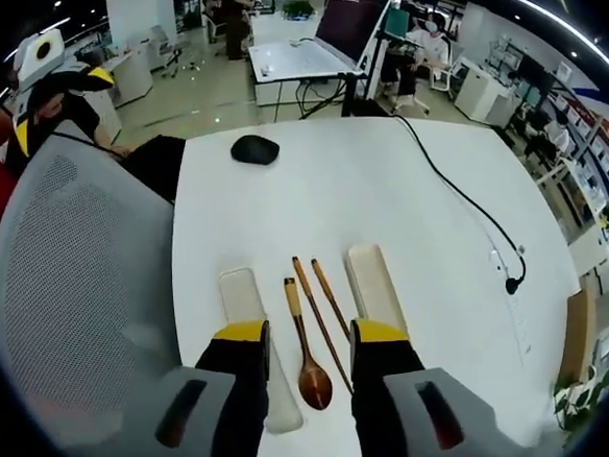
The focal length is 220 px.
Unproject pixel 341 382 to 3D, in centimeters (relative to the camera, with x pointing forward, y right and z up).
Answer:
(23.6, 4.9, -20.3)

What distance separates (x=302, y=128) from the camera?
487 millimetres

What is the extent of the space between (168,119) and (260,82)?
2098mm

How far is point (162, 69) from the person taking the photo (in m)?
2.628

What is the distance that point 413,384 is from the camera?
0.050 metres

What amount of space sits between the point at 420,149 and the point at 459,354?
1.552 feet

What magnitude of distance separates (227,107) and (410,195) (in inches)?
82.99

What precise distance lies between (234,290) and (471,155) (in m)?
0.723

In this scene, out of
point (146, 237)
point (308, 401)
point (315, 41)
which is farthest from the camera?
point (315, 41)

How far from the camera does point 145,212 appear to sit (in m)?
0.312

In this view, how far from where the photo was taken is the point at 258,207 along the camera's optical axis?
0.366 metres

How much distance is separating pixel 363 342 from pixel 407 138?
1.857 ft

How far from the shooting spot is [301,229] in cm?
34.9

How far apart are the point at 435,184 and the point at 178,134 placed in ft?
6.756

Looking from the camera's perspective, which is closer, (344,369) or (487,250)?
(344,369)

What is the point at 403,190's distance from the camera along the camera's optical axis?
40.6cm

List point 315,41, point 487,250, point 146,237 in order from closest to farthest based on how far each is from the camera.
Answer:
point 146,237 → point 487,250 → point 315,41

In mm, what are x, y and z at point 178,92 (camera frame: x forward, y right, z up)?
(2165, -1671, 1797)

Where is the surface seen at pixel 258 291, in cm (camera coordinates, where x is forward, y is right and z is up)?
(29.2, -6.4, -8.7)

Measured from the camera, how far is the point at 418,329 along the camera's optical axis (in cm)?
27.4

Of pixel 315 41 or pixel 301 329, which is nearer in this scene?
pixel 301 329

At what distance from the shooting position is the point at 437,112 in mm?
2151
